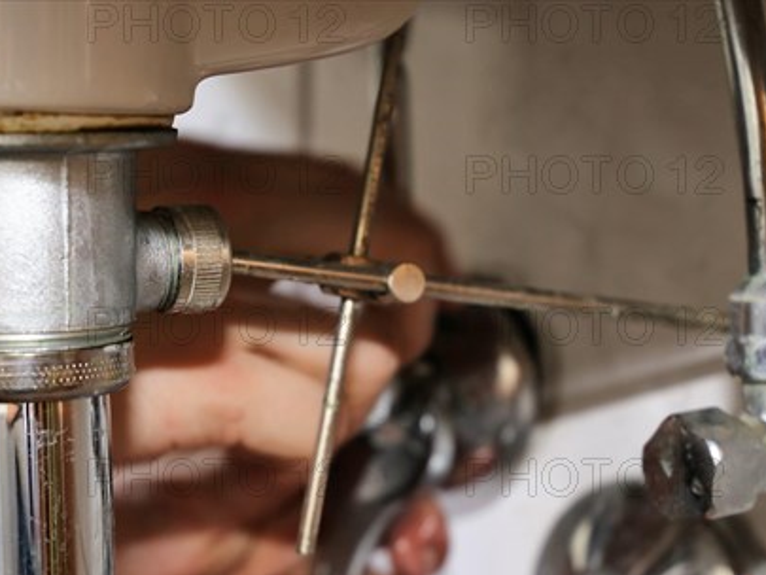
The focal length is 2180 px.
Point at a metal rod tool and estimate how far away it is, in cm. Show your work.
Pixel: (347, 301)
Edges: (305, 551), (403, 29)
Apparent span = √((403 - 305)² + (551 - 29)²) = 531 px
Real span ≈ 11.8 cm
Depth = focal length · real span / apparent span = 2180 · 11.8 / 531 = 48.4 cm
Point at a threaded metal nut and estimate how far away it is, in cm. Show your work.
Pixel: (201, 260)
Edges: (197, 207), (205, 311)
Apparent span = √((205 - 197)² + (311 - 207)²) = 104 px
Real span ≈ 2.1 cm
Depth = focal length · real span / apparent span = 2180 · 2.1 / 104 = 44.0 cm
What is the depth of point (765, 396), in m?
0.49
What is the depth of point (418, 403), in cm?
61.1
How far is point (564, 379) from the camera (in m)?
0.62
